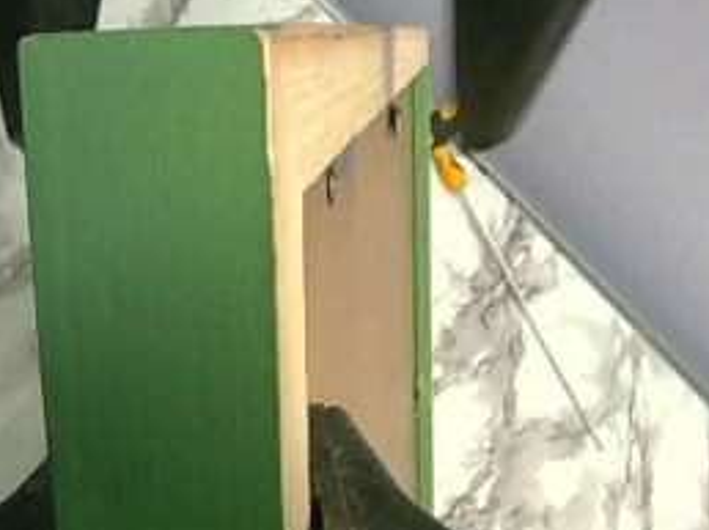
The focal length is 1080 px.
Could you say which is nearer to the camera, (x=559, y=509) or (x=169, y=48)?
(x=169, y=48)

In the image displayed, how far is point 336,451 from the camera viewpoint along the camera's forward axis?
0.398 feet

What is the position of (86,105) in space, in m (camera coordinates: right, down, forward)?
(-0.020, -0.012, 0.081)

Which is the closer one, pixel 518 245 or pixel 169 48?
pixel 169 48

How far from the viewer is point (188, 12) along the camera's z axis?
2.085 feet

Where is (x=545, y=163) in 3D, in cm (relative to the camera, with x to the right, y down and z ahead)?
(13.9, -7.5, 81.3)

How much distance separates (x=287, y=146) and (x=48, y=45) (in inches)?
0.84

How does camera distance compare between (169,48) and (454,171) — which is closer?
(169,48)

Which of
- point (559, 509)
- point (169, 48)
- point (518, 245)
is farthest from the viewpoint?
point (518, 245)

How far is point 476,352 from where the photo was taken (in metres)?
0.700

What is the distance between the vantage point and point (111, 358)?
8.4 centimetres

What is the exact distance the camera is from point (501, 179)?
0.829 meters

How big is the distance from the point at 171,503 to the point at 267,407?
11mm

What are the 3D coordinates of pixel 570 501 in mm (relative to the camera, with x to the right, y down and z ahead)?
(139, 154, 713)

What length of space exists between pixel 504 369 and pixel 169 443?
64.0 centimetres

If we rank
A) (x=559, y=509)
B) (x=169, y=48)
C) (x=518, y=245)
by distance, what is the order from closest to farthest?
(x=169, y=48)
(x=559, y=509)
(x=518, y=245)

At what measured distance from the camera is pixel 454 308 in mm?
700

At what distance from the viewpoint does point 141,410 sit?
85 mm

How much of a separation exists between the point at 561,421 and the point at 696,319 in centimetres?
21.0

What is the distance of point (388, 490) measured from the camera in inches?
4.30

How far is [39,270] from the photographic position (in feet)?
0.271
